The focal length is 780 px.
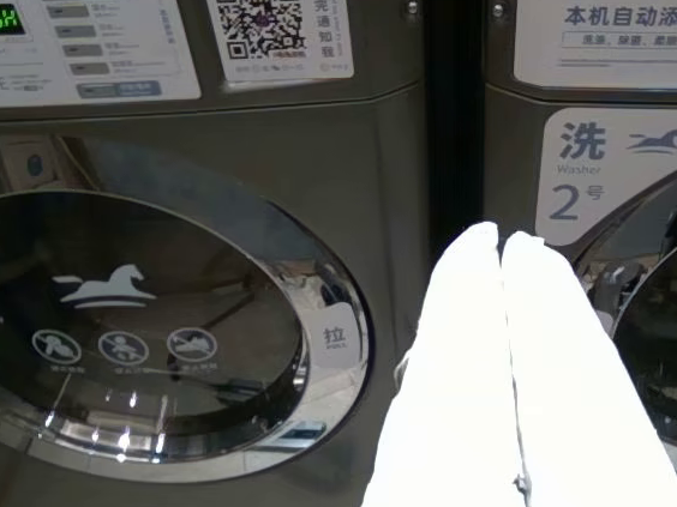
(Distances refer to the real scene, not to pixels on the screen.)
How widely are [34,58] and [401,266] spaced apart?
36.2cm

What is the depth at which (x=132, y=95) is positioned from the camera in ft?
2.083

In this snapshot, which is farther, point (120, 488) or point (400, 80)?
point (120, 488)

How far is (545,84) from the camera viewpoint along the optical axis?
603 mm

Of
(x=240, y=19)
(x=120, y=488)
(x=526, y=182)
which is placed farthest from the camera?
(x=120, y=488)

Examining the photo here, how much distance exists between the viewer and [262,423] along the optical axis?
953 mm

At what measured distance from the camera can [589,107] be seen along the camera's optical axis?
0.609 metres

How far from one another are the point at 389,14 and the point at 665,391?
0.541m

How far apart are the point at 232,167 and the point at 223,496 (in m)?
0.574

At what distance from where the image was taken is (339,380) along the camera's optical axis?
35.05 inches

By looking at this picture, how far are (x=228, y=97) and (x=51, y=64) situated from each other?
12.9 cm

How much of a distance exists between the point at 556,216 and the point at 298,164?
0.231 m

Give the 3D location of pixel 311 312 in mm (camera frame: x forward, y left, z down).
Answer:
(811, 26, 61)

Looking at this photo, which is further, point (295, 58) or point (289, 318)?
point (289, 318)

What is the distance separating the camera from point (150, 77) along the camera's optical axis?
2.046 ft

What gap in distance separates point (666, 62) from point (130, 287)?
1.783 feet

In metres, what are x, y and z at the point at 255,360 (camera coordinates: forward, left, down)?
(0.887, 0.091, 0.120)

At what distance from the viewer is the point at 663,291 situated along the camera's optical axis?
0.755 metres

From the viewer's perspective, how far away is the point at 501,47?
23.71 inches

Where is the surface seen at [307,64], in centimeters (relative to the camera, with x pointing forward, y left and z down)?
(61.4, 2.1, -14.3)

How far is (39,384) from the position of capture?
0.939 m

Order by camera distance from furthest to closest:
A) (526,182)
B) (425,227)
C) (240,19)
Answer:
(425,227), (526,182), (240,19)
